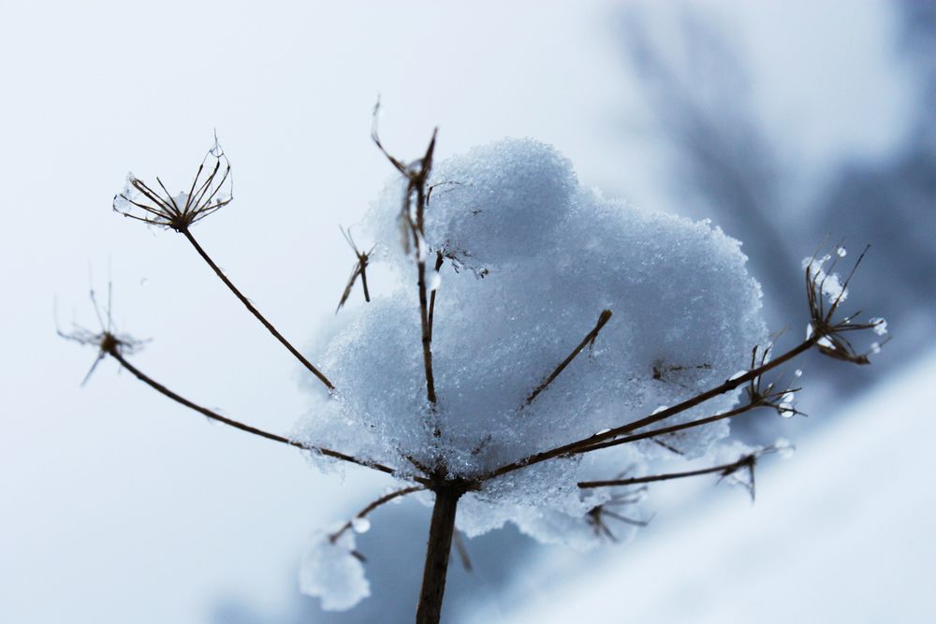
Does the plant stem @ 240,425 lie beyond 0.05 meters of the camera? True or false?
True

